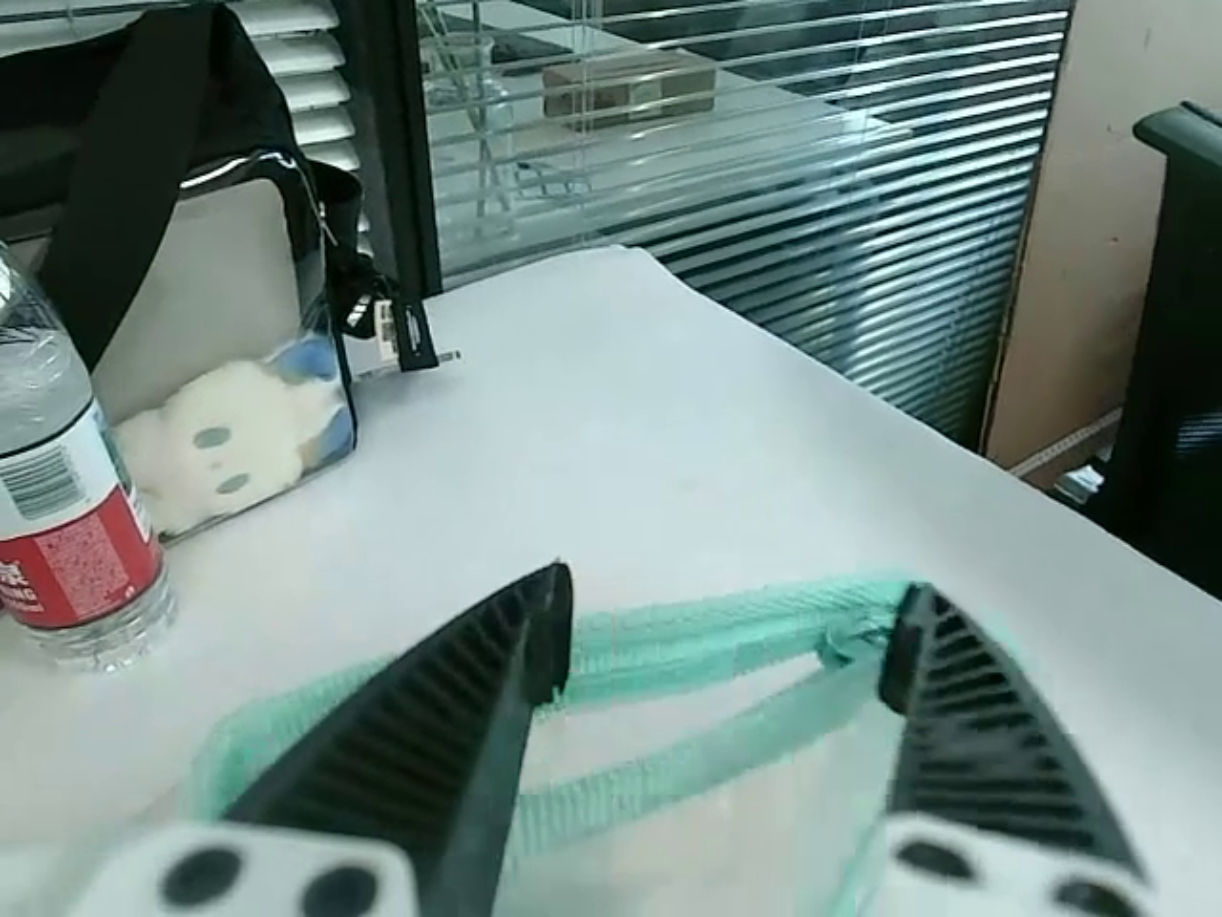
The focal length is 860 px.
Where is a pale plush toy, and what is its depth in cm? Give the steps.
Position in the image: (235, 438)
Edges: (212, 370), (269, 496)
Size in the image = sqrt((269 - 212)^2 + (496 - 370)^2) = 138 px
Physical size ≈ 6.5 cm
Distance from the camera = focal length * physical size / size in the image = 860 * 6.5 / 138 = 40.5 cm
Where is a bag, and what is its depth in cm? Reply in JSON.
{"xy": [163, 199], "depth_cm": 32.6}
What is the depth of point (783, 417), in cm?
50.5
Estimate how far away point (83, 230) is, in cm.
31.4
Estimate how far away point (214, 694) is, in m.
0.35
